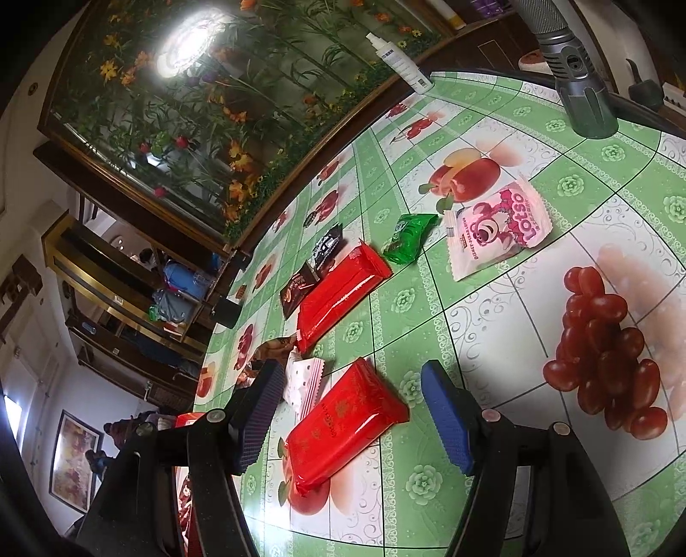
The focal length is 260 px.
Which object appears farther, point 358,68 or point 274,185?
point 274,185

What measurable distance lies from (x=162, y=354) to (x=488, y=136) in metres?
3.31

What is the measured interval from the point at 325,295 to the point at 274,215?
1255mm

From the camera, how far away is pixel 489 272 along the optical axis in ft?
0.47

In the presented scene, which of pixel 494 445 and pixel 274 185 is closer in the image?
pixel 494 445

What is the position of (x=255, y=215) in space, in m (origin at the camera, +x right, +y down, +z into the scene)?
(-0.538, -0.454, 1.389)

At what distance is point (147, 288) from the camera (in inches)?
73.07

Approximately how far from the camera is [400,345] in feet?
0.56

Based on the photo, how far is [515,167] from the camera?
0.16m

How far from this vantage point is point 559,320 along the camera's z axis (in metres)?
0.10

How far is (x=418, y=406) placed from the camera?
138 millimetres

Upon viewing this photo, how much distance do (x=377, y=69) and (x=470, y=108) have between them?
106.2cm

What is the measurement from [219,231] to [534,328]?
5.651ft

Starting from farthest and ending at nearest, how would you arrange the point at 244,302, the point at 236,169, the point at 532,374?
the point at 236,169
the point at 244,302
the point at 532,374

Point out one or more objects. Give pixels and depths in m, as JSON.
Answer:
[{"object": "green packet", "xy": [407, 237], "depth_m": 0.195}, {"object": "pink Lotso packet", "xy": [499, 225], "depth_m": 0.125}]

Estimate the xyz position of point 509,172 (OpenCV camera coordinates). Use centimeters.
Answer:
(12.5, -9.6, 16.3)

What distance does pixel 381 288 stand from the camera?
0.717ft

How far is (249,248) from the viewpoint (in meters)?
1.49
